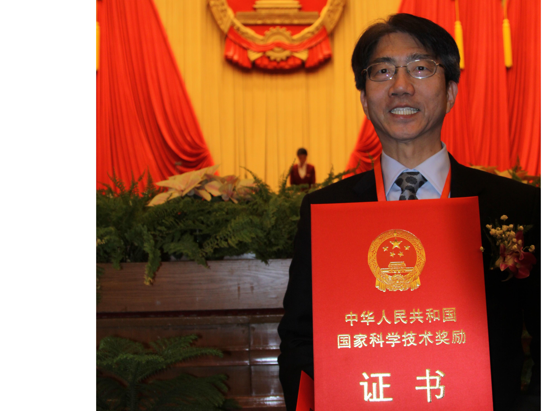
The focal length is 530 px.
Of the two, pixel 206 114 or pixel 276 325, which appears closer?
pixel 276 325

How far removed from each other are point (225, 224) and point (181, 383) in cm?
52

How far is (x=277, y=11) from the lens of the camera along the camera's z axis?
6.47 meters

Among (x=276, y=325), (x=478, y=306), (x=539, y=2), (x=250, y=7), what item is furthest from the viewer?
(x=250, y=7)

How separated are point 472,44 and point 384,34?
526cm

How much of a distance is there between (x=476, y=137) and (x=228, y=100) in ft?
10.3

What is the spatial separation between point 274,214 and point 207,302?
13.8 inches

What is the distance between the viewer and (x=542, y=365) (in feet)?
1.79

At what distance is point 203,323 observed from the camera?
1690mm

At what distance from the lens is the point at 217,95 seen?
22.5 ft

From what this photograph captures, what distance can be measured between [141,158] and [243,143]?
1309 millimetres

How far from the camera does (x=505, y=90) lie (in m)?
5.57

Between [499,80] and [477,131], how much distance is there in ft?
1.96

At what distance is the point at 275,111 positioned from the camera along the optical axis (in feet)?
22.8

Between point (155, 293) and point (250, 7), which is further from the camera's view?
point (250, 7)

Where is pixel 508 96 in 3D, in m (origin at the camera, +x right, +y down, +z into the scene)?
(2.59, -1.21, 5.64)

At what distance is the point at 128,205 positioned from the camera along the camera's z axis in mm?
1846

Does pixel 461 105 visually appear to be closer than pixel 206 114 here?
Yes

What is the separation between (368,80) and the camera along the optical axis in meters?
1.06

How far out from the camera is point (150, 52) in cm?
646

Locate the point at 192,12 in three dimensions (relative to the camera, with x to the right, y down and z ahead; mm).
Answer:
(-1010, -2420, 6726)

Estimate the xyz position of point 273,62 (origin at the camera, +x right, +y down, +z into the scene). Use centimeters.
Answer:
(0, -179, 666)

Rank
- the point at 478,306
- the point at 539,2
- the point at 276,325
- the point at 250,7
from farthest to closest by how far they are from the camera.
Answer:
the point at 250,7
the point at 539,2
the point at 276,325
the point at 478,306
